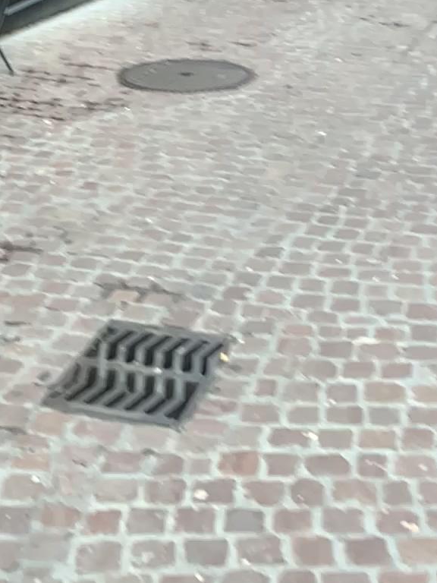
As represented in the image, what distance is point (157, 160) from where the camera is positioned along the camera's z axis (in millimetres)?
4784

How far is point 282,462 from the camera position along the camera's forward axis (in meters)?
2.87

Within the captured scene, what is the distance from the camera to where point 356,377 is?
10.6 ft

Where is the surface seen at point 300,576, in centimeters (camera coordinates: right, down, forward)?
(16, 55, 249)

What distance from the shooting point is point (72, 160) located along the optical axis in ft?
15.7

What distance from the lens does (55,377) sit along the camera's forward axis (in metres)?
3.27

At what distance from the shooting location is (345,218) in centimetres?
424

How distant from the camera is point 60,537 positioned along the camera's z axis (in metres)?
2.63

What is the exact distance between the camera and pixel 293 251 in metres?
3.99

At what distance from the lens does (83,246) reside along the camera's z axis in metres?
4.05
